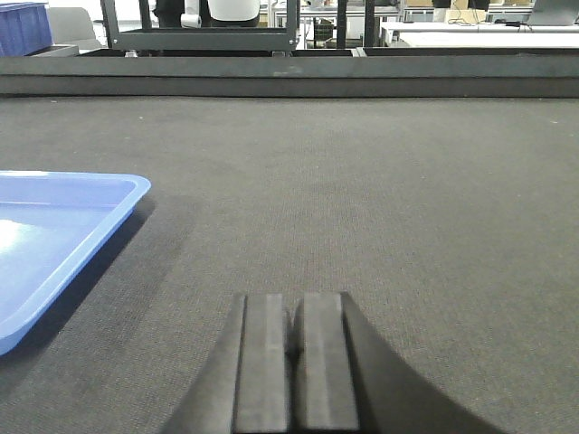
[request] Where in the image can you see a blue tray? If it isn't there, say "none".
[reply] (45,235)
